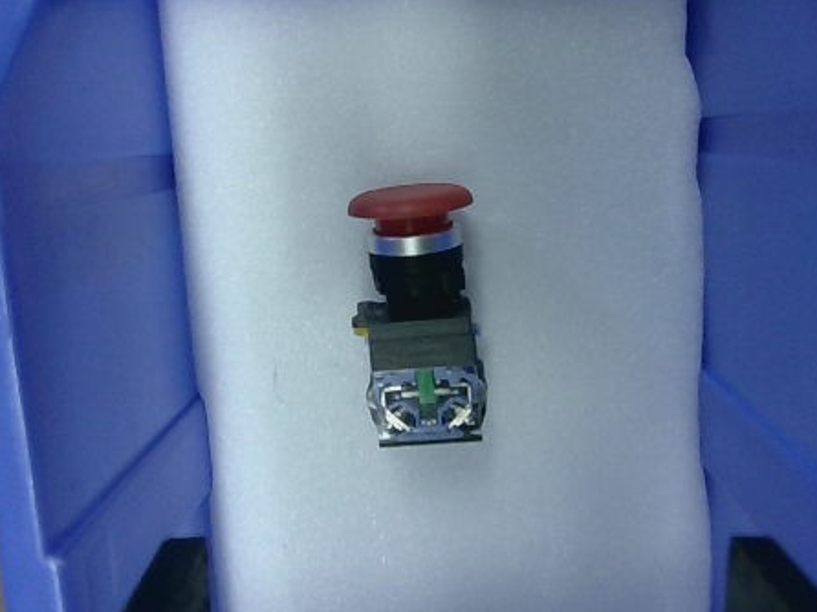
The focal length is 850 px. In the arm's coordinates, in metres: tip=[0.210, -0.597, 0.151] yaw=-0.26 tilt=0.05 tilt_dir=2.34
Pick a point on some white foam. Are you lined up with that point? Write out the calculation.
White foam: pixel (588, 173)
Spot straight below the gripper: (465, 409)
Offset right in the picture ≈ 0.040 m
Offset up in the picture ≈ 0.071 m
Picture right, in the arm's axes = (cos(yaw), sin(yaw)) = (cos(-0.26), sin(-0.26)) = (0.966, -0.257)
Picture up, in the arm's axes = (-sin(yaw), cos(yaw)) = (0.257, 0.966)
Move = offset right × picture right + offset up × picture up = 0.040 × (0.966, -0.257) + 0.071 × (0.257, 0.966) = (0.057, 0.058) m
New position = tip + move = (0.210, -0.597) + (0.057, 0.058) = (0.267, -0.539) m
Distance to move = √(0.057² + 0.058²) = 0.081 m
Lined up (within 0.02 m)? 0.081 ≥ 0.02, so no
